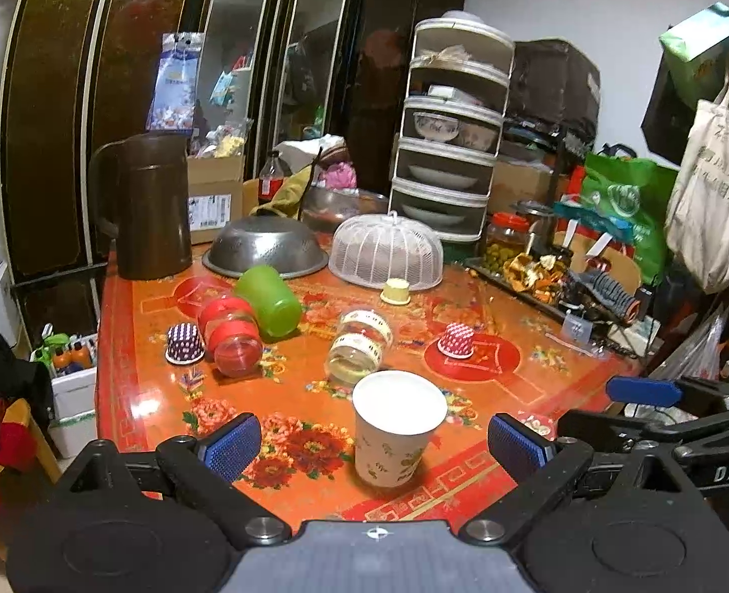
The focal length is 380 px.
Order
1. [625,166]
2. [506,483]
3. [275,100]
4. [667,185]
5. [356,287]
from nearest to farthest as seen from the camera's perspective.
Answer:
1. [506,483]
2. [356,287]
3. [667,185]
4. [625,166]
5. [275,100]

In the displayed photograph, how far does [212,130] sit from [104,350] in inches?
36.92

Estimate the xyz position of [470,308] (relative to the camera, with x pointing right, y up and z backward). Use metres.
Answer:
(0.182, -0.019, -0.622)

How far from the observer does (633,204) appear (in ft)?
2.798

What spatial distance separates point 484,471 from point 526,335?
31.3 centimetres

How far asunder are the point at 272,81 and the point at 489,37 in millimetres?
809

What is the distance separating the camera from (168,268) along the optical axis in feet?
1.961

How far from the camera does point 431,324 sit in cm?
54.9

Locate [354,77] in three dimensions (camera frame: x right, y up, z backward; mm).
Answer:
(-41, 851, -1267)

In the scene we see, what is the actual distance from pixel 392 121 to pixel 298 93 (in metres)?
0.442

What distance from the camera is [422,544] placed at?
1.99 inches

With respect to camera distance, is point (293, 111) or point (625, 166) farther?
point (293, 111)

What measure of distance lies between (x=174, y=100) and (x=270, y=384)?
3.249 feet

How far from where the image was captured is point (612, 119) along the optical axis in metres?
1.047

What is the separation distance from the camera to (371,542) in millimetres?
53

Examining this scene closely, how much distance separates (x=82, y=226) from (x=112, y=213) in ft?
2.031

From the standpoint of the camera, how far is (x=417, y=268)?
0.635m

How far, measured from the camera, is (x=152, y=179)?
0.528m

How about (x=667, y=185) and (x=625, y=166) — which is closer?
(x=667, y=185)

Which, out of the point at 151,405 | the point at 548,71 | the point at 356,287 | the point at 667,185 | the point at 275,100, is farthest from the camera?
the point at 275,100

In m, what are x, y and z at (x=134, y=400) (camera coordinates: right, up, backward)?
(-0.237, -0.101, -0.320)

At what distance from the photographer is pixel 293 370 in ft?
1.341

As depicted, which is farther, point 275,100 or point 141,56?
point 275,100
